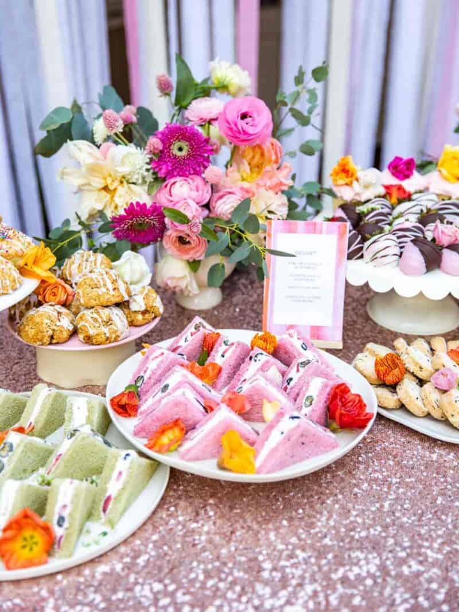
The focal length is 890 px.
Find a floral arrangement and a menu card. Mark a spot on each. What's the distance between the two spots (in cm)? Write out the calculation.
Floral arrangement: pixel (185, 173), depth ≈ 119.7 cm
Menu card: pixel (306, 279), depth ≈ 116.8 cm
Gap in the image plane ≈ 21.6 cm
Depth gap = 119.7 - 116.8 = 2.9 cm
Distance = √(gap in the image plane² + depth gap²) = √(21.6² + 2.9²) = 21.8 cm
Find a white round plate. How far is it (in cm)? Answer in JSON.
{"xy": [211, 465], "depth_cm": 94.5}
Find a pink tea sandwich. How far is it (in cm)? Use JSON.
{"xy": [291, 442], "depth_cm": 93.4}
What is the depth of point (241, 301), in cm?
140.3
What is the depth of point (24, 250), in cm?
112.8
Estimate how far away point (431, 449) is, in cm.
104.6
